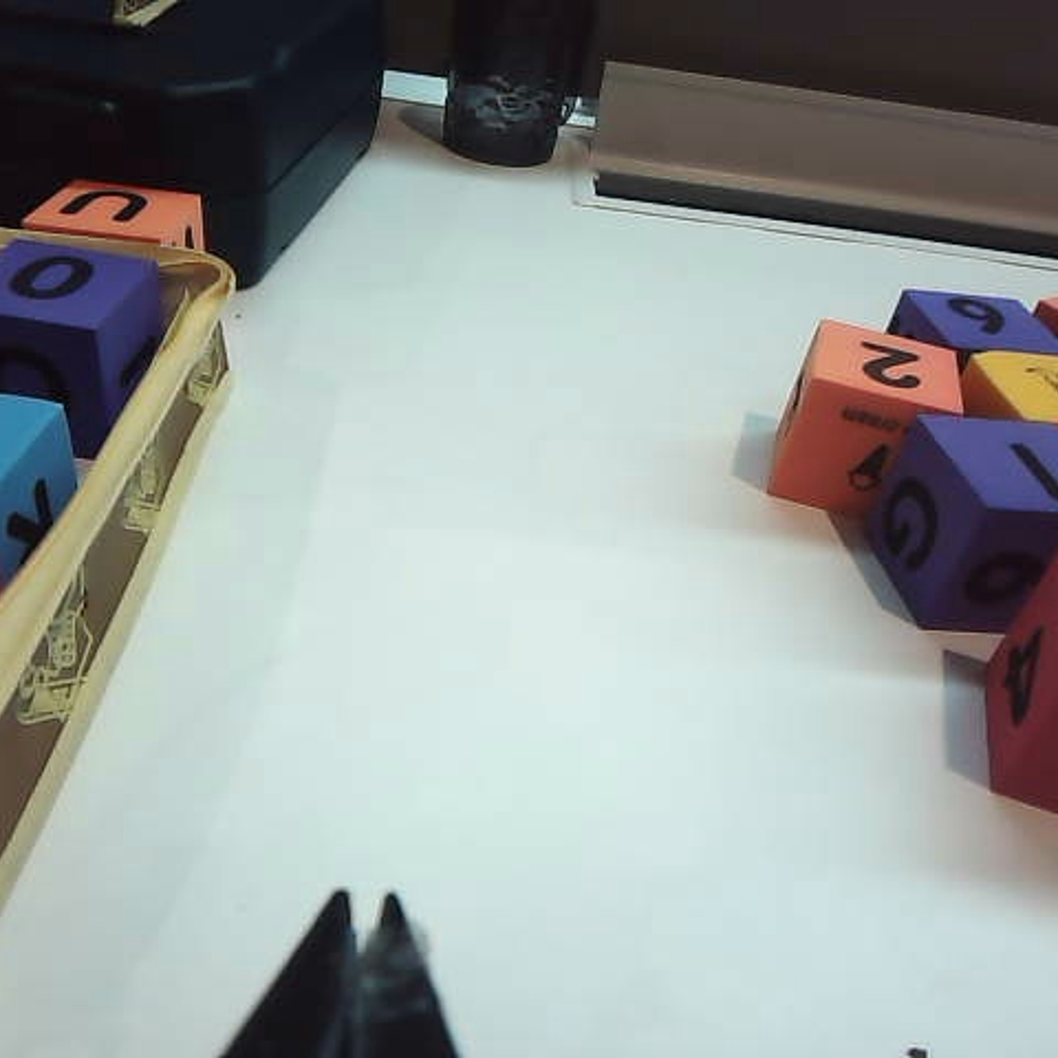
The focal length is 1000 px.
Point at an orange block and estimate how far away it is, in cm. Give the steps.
Pixel: (865, 384)
Edge pixels: (846, 512), (890, 339)
Size in the image = √((890 - 846)² + (512 - 339)²) = 179 px
True size ≈ 6.6 cm
Distance from the camera = focal length × true size / size in the image = 1000 × 6.6 / 179 = 36.9 cm
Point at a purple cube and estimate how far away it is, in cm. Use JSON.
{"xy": [981, 501], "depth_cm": 29.8}
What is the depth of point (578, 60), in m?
0.64
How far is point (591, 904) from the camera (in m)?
0.23
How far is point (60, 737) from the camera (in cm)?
24.4
